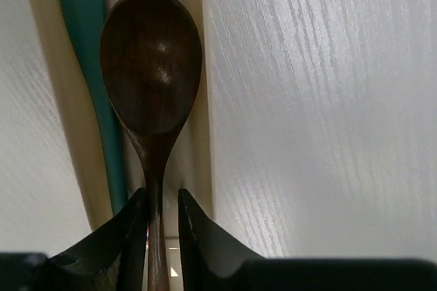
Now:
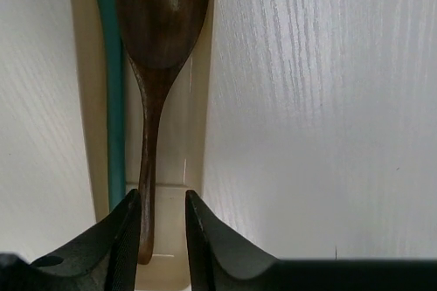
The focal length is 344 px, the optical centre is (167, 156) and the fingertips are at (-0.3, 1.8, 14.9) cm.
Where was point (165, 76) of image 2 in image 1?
[164, 141]
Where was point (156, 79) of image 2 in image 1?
[154, 144]
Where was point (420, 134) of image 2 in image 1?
out of view
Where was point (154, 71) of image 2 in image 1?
[152, 136]
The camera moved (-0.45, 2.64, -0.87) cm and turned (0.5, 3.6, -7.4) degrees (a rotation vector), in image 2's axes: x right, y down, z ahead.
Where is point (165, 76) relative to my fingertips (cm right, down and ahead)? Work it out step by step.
Same point in image 1: (164, 141)
Lens distortion: small
With the camera's turn undone = (164, 141) rotated by (-0.5, -3.6, 7.4) degrees = (144, 142)
Parallax in y = 142 - 76 = 66 px
Pixels from centre = 142 - 156 = -14 px
Depth = (focal length · move down - pixels from centre · move ahead) / parallax = (344 · 2.64 - (-14) · (-0.87)) / 66 = (908.16 - 12.18) / 66 = 895.98 / 66 = 13.6 cm
Right of the camera = (x - centre x) · depth / focal length = (165 - 167) · 13.6 / 344 = -0.1 cm
Down from the camera = (y - centre y) · depth / focal length = (76 - 156) · 13.6 / 344 = -3.2 cm
Offset = (right, down, depth) - fingertips = (-0.1, -3.2, 13.6) - (-0.3, 1.8, 14.9) = (0.2, -5.0, -1.3) cm
Is that point where the fingertips would close? no
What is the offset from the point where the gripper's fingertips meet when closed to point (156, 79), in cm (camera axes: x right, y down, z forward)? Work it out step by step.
Same point in image 1: (154, 144)
Lens distortion: small
With the camera's turn undone = (154, 144) rotated by (-0.5, -3.6, 7.4) degrees = (134, 144)
Parallax in y = 144 - 79 = 65 px
Pixels from centre = 144 - 156 = -12 px
Depth = (focal length · move down - pixels from centre · move ahead) / parallax = (344 · 2.64 - (-12) · (-0.87)) / 65 = (908.16 - 10.44) / 65 = 897.72 / 65 = 13.8 cm
Right of the camera = (x - centre x) · depth / focal length = (156 - 167) · 13.8 / 344 = -0.4 cm
Down from the camera = (y - centre y) · depth / focal length = (79 - 156) · 13.8 / 344 = -3.1 cm
Offset = (right, down, depth) - fingertips = (-0.4, -3.1, 13.8) - (-0.3, 1.8, 14.9) = (-0.1, -4.9, -1.1) cm
Is that point where the fingertips would close? no
